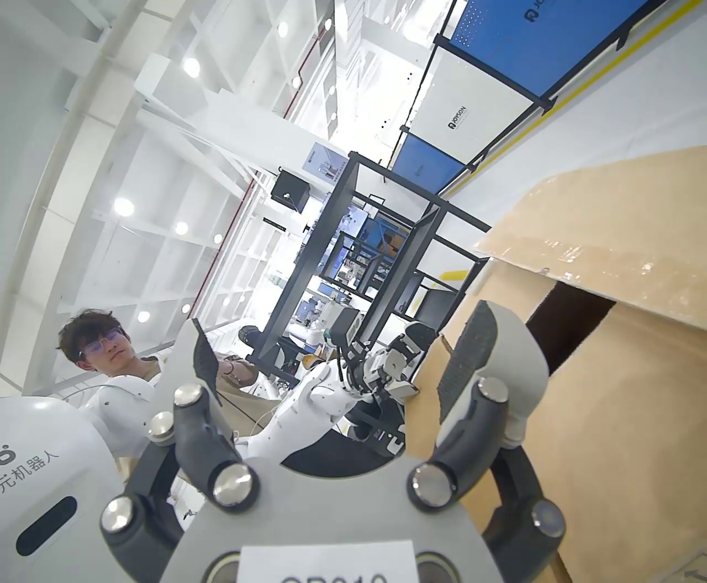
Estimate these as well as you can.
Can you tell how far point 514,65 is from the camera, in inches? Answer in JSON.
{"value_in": 76.5}

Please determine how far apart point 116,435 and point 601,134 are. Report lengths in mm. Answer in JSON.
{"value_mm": 2384}

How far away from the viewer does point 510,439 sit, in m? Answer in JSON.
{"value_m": 0.075}

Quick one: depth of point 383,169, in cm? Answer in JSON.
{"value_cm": 85.0}

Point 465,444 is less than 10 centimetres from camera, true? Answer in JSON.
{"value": true}

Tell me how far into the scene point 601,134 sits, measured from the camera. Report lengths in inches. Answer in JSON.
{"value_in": 54.2}

